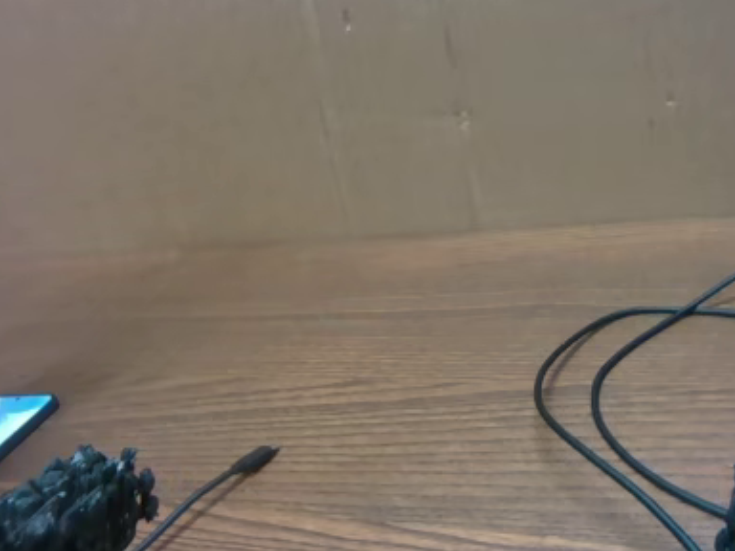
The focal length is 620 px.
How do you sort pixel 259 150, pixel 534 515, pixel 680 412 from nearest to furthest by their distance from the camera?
pixel 534 515, pixel 680 412, pixel 259 150

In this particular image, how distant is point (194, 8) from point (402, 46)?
0.746 feet

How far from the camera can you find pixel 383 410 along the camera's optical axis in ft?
1.370

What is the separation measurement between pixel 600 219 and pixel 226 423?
39.1cm

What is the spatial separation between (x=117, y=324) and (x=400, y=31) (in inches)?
15.63

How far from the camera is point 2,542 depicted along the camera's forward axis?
2.85 inches

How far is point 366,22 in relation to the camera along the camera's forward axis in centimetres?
59.1

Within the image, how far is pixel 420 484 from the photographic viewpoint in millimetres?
350

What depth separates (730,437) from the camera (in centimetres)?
31.9

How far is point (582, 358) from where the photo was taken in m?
0.412

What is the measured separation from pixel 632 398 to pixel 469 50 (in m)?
0.355

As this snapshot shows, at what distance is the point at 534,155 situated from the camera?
1.932ft

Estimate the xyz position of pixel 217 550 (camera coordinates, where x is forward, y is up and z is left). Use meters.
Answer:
(0.347, -0.147, 0.079)

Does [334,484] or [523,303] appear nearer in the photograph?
[334,484]

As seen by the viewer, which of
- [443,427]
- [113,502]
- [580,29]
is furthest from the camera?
[580,29]

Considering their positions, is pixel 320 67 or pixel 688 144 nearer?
pixel 688 144

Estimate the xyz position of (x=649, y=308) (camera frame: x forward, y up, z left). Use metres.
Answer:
(0.441, -0.025, -0.210)

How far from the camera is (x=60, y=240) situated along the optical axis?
2.889 feet

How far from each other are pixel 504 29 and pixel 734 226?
27.3cm

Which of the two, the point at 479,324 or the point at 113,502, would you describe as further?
the point at 479,324

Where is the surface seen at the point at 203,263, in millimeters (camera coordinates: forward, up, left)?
(742, 15, 186)

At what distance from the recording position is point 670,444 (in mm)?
326

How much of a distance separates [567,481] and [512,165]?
35.6 cm
